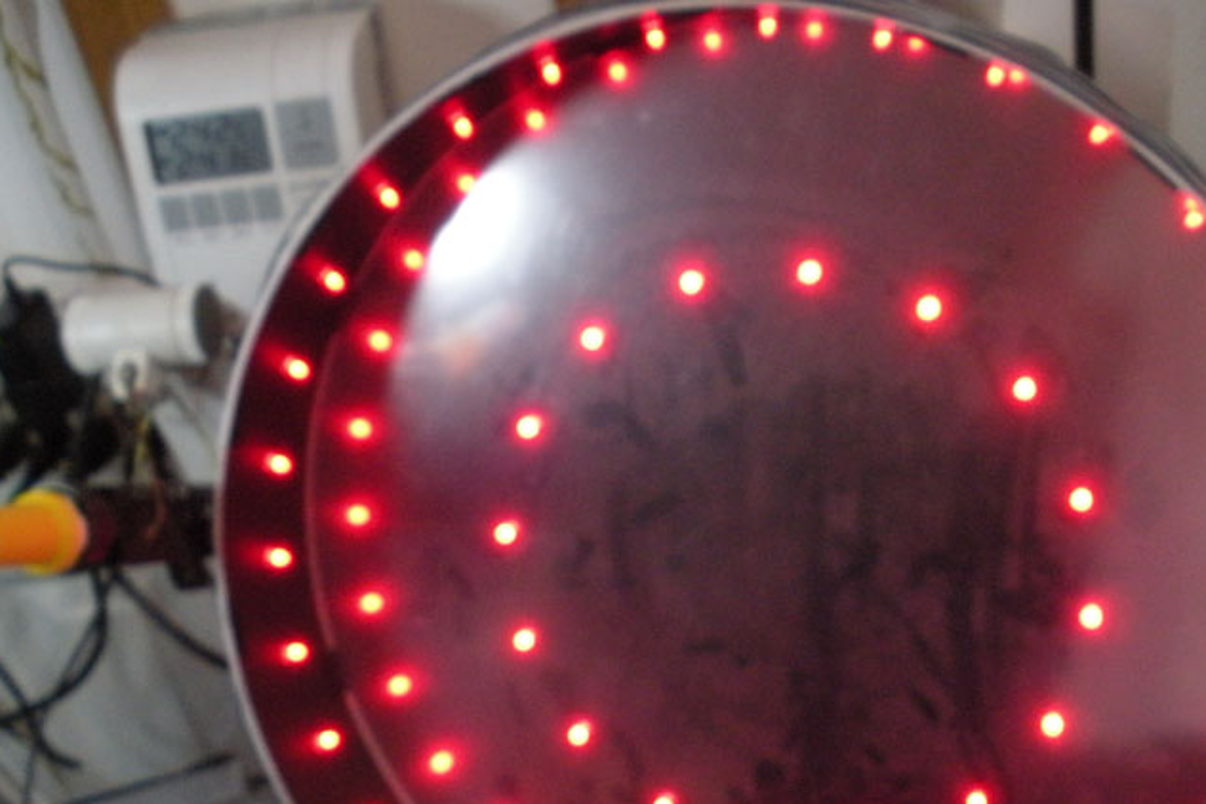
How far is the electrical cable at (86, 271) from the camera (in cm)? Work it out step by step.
Opposite edges: (0, 273), (152, 274)
True size ≈ 8.1 cm
Size in the image = √((152 − 0)² + (274 − 273)²) = 152 px
Focal length ≈ 1580 px
Depth = focal length × true size ÷ size in the image = 1580 × 8.1 ÷ 152 = 84.2 cm
